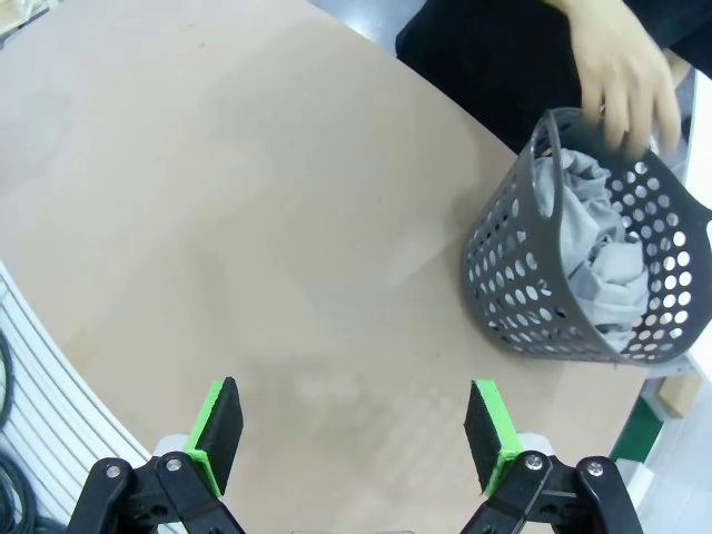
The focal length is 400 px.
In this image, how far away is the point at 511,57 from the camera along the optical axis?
0.448m

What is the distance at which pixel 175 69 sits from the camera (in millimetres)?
474

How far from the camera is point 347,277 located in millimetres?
445

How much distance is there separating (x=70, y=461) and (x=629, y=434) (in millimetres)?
1834

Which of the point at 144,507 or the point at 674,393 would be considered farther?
the point at 674,393

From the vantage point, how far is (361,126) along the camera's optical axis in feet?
1.632

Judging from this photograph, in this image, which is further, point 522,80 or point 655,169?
point 522,80

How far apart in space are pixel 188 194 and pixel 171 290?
0.379 ft

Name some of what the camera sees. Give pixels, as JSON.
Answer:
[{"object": "training pants", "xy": [590, 238]}]

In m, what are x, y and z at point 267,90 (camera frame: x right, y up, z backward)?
(-0.118, 0.250, -0.488)

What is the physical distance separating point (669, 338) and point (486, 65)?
418 millimetres

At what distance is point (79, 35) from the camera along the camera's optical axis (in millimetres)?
463

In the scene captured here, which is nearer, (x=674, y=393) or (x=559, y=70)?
(x=559, y=70)

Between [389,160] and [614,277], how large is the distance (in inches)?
11.81

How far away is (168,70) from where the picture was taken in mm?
472

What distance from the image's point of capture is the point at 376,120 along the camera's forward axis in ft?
1.654

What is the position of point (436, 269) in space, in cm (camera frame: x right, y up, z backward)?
(9.4, 1.1, -46.7)

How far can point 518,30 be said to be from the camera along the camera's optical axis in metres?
0.412
